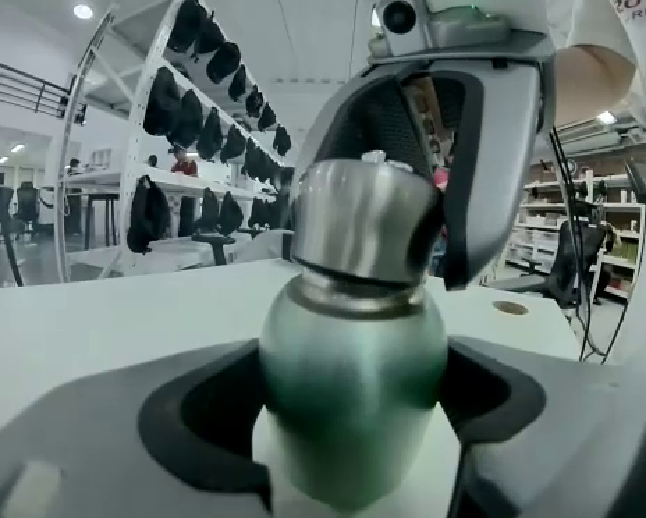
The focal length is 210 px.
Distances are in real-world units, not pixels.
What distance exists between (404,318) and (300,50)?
10.825 feet

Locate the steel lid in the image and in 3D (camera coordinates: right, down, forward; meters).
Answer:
[359, 216], at (0.010, -0.012, 0.056)

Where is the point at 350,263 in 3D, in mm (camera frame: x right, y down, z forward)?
(9, 2, 70)

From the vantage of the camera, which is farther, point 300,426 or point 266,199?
point 266,199

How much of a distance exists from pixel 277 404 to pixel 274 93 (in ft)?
13.06

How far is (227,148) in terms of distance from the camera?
1109 mm

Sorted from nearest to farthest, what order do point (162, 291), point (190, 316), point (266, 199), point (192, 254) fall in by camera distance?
point (190, 316)
point (162, 291)
point (192, 254)
point (266, 199)

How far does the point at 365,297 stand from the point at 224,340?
193mm

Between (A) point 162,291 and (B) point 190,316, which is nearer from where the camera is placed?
(B) point 190,316

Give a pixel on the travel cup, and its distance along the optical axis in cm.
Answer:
[350,387], 6.7 cm

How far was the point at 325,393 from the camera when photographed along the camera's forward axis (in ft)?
0.23

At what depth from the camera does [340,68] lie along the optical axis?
7.503ft

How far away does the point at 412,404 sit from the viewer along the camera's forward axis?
7.0cm

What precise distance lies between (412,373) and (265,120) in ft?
6.63

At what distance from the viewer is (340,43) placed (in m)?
1.77

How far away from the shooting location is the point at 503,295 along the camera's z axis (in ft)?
1.02

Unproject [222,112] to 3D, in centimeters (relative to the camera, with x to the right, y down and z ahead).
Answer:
(-60.5, -82.1, 99.5)

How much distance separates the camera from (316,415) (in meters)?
0.07

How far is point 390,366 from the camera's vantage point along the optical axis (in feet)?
0.22
